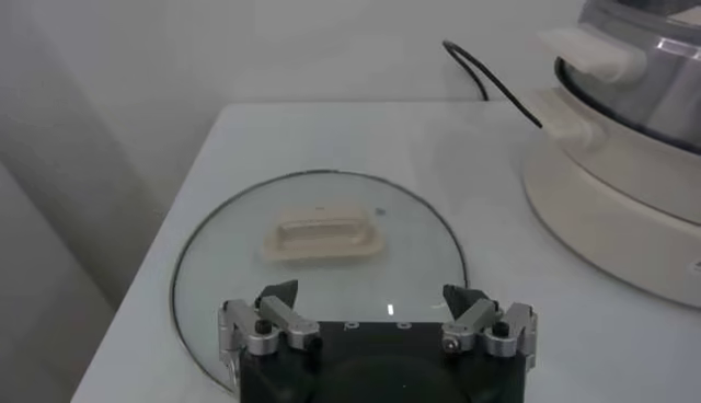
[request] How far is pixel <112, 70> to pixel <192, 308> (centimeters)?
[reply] 41.4
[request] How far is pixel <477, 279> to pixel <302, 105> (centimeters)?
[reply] 38.6
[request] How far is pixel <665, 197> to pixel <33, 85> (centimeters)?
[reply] 75.6
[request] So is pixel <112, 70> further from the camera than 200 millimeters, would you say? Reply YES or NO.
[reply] YES
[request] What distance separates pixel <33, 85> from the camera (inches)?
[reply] 20.2
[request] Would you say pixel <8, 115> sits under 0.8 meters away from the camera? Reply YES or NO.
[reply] YES
